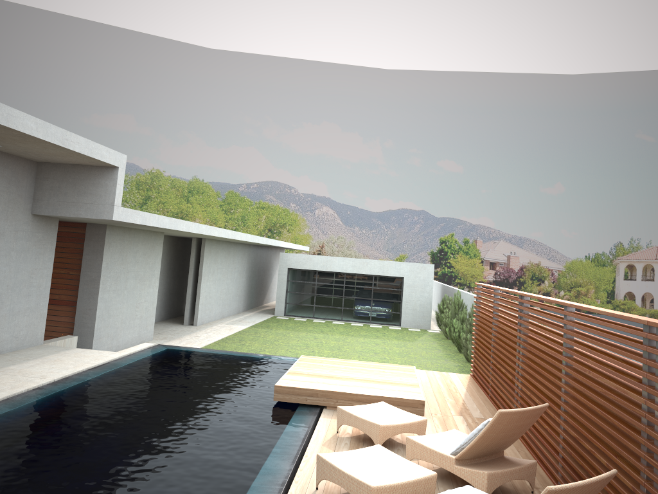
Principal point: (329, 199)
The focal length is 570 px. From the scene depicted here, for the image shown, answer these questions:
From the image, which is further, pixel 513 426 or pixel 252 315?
pixel 252 315

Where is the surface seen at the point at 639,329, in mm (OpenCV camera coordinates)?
(2198, 922, 4018)

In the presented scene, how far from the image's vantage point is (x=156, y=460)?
17.4 feet

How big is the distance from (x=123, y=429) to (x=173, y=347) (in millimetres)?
5262

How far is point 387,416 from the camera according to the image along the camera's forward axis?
6.40 meters

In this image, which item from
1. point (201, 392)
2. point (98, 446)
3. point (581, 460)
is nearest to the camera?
point (581, 460)

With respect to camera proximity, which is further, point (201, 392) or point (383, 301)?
point (383, 301)

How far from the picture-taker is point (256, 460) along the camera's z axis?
5.49 meters

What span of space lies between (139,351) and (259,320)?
1211cm

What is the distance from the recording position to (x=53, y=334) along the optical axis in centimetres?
1270

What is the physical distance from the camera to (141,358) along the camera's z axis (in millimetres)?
9944

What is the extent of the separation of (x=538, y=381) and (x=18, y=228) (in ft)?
27.5

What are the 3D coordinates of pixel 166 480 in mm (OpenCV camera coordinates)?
(-1389, 2402, 4862)

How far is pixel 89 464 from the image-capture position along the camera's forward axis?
200 inches

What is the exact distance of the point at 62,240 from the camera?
1292 cm

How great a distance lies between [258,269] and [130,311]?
14114 millimetres

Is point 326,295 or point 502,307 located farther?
point 326,295

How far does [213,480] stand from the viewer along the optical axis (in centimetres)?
495

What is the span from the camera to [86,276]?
41.1 feet

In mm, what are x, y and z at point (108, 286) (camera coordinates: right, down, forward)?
(-4993, 1972, 12845)

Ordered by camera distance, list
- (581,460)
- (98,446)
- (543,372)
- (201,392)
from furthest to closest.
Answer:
1. (201,392)
2. (543,372)
3. (98,446)
4. (581,460)

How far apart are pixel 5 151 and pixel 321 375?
20.0ft

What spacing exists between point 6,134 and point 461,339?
1430 cm
